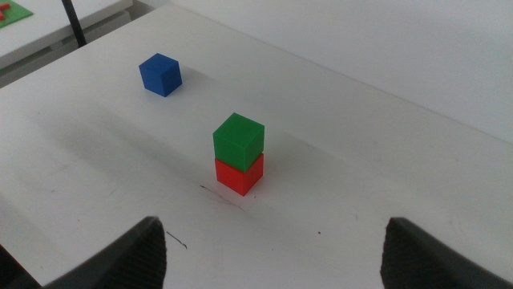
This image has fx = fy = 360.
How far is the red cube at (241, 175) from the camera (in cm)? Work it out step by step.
True span ≈ 6.7 cm
Edge pixels: (217, 178), (262, 173)
Span in the image = √((262 − 217)² + (178 − 173)²) = 45 px
Depth = focal length × true span ÷ span in the image = 360 × 6.7 ÷ 45 = 53.6 cm
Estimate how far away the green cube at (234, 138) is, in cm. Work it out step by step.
True span ≈ 7.0 cm
Edge pixels: (216, 130), (261, 152)
Span in the image = √((261 − 216)² + (152 − 130)²) = 50 px
Depth = focal length × true span ÷ span in the image = 360 × 7.0 ÷ 50 = 50.4 cm
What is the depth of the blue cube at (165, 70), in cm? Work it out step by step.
True span ≈ 8.1 cm
Edge pixels: (144, 86), (178, 62)
Span in the image = √((178 − 144)² + (86 − 62)²) = 42 px
Depth = focal length × true span ÷ span in the image = 360 × 8.1 ÷ 42 = 69.4 cm
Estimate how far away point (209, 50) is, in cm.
78.7
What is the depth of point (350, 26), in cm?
66.3
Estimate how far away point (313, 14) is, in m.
0.695
